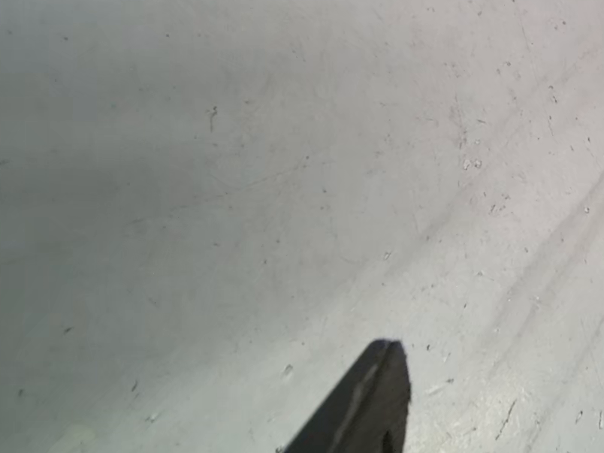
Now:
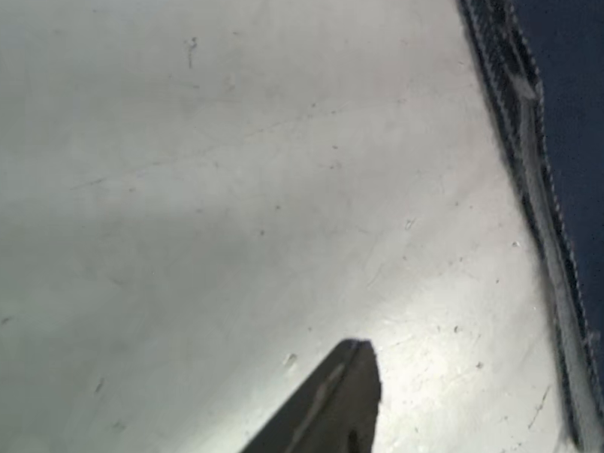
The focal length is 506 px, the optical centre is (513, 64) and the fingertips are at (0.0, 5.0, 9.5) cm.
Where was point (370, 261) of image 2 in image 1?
[354, 287]
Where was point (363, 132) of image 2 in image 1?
[347, 178]
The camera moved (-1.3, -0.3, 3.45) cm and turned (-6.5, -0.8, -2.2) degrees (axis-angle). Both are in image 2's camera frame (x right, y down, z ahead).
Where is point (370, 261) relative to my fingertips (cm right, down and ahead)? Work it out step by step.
Same point in image 1: (354, 287)
Lens distortion: small, but non-square pixels can throw off triangulation
Depth ≈ 13.6 cm
Right of the camera ≈ -3.8 cm
Down from the camera ≈ 5.0 cm
Offset = (right, down, depth) − fingertips = (-3.8, 5.0, 13.6) − (0.0, 5.0, 9.5) = (-3.8, 0.0, 4.1) cm
Would closing now pinch that exact spot? no
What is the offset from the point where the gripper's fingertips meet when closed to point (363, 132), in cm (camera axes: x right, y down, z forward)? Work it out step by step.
Same point in image 1: (347, 178)
Lens distortion: small, but non-square pixels can throw off triangulation
Depth ≈ 13.9 cm
Right of the camera = (x − centre x) × depth ÷ focal length = (363 − 513) × 13.9 ÷ 506 = -4.1 cm
Down from the camera = (y − centre y) × depth ÷ focal length = (132 − 64) × 13.9 ÷ 506 = 1.9 cm
Offset = (right, down, depth) − fingertips = (-4.1, 1.9, 13.9) − (0.0, 5.0, 9.5) = (-4.1, -3.1, 4.4) cm
Would closing now pinch that exact spot? no
